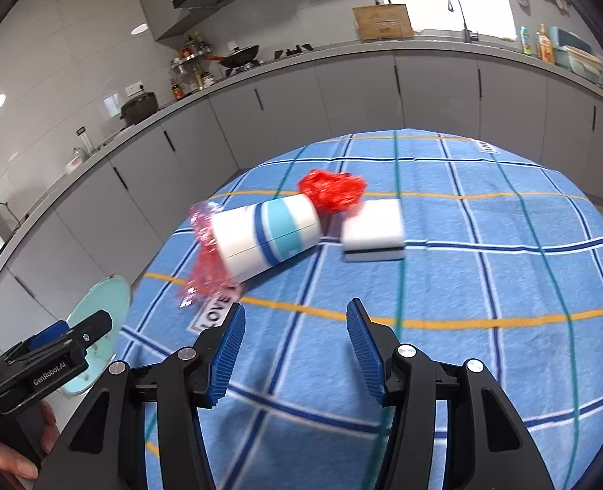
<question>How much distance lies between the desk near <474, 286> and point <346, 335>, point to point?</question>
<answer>Roughly 11.2 cm</answer>
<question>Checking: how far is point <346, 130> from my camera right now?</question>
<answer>Roughly 128.4 cm</answer>
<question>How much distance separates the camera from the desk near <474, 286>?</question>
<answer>Roughly 16.0 cm</answer>
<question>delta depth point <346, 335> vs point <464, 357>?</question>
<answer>Roughly 4.3 cm</answer>
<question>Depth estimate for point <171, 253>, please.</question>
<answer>Roughly 28.4 cm</answer>
